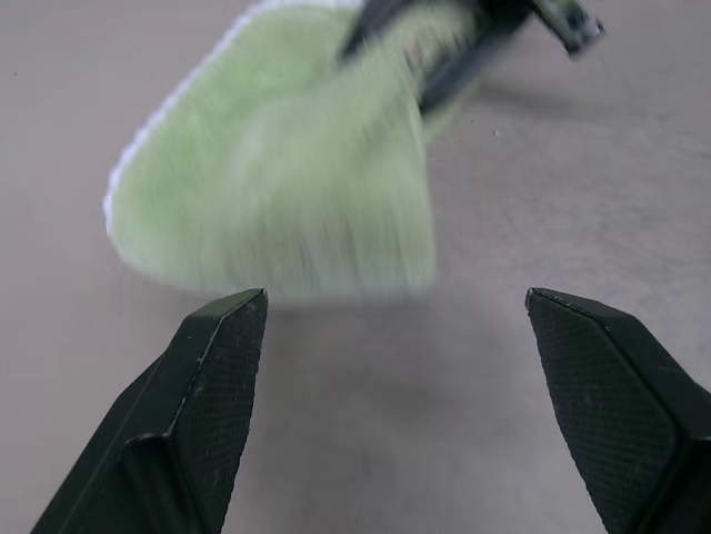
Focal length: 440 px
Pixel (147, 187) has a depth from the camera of 15.7 centimetres.
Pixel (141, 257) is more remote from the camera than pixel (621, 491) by 8.2 centimetres.
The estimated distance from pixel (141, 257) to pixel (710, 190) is 22.1 centimetres.
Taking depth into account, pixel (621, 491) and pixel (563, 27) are 15.2 centimetres apart.
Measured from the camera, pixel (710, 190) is 17.6 centimetres away.
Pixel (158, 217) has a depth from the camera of 15.0 centimetres.
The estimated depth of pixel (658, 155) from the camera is 18.7 centimetres.
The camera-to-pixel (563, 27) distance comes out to 15.4 centimetres.
